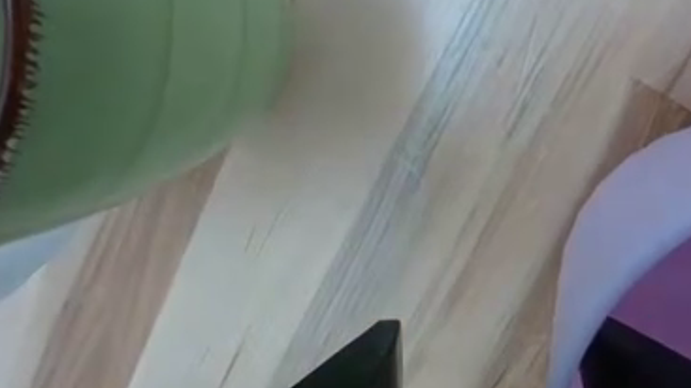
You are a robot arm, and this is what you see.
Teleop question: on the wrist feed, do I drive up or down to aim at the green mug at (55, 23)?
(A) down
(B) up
(B) up
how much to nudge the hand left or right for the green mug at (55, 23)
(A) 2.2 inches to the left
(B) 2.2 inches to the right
(A) 2.2 inches to the left
